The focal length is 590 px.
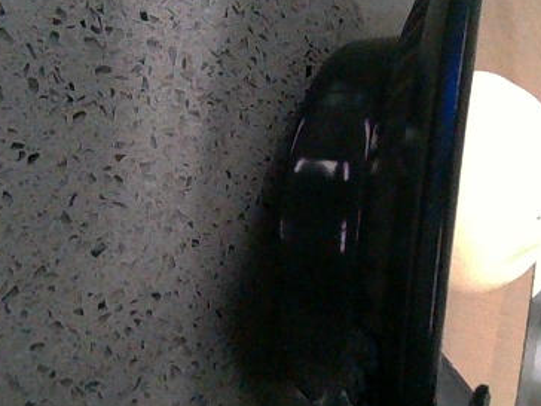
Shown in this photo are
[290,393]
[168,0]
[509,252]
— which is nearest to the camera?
[168,0]

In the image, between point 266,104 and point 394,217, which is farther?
point 266,104

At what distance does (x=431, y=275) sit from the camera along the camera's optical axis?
0.230ft

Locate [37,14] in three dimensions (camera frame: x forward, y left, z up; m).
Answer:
(0.100, 0.038, 0.031)

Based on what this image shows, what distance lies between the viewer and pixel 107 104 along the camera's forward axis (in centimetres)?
11.3

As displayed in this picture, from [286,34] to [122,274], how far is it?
77mm

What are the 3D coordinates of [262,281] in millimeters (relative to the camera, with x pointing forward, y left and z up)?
(159, 2, -21)

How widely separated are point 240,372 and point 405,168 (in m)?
0.097

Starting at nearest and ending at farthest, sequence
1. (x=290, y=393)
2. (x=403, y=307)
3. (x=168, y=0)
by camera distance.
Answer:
(x=403, y=307) < (x=168, y=0) < (x=290, y=393)

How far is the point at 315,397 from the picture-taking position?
0.502 ft

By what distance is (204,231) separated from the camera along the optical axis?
0.138m

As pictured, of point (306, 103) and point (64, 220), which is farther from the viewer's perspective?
point (306, 103)

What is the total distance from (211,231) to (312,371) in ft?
0.142

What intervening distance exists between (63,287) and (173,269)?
27 mm

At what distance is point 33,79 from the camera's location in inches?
3.97

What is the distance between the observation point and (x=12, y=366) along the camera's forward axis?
0.103 meters

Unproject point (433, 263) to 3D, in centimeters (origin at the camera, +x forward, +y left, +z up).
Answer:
(7.0, -2.0, -0.7)

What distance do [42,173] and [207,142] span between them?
1.64 inches

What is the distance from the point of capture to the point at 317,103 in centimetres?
14.4

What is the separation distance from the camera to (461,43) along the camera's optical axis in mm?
71

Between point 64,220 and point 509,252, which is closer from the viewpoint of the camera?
point 64,220

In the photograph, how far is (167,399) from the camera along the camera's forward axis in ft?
0.441

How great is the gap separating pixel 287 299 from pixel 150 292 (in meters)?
0.034
